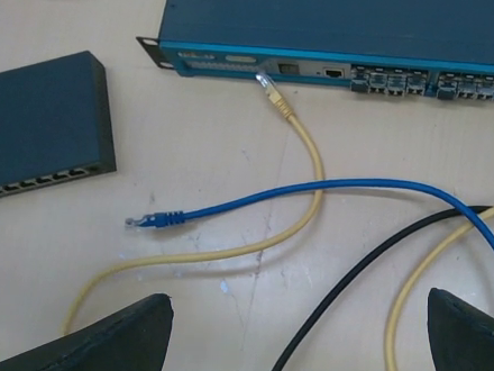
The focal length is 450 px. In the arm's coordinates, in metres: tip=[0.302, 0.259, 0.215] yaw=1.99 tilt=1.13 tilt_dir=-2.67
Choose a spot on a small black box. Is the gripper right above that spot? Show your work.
Small black box: pixel (30, 125)
Where the gripper would land: (339, 334)
Offset right in the picture ≈ -0.243 m
Offset up in the picture ≈ 0.169 m
Picture right, in the arm's axes = (cos(yaw), sin(yaw)) = (cos(1.99), sin(1.99)) = (-0.407, 0.913)
Picture up, in the arm's axes = (-sin(yaw), cos(yaw)) = (-0.913, -0.407)
Move = offset right × picture right + offset up × picture up = -0.243 × (-0.407, 0.913) + 0.169 × (-0.913, -0.407) = (-0.055, -0.291) m
Target = tip + move = (0.302, 0.259) + (-0.055, -0.291) = (0.247, -0.032) m
Length of the move = √((-0.055)² + (-0.291)²) = 0.296 m
Lined up (within 0.02 m)? 0.296 ≥ 0.02, so no
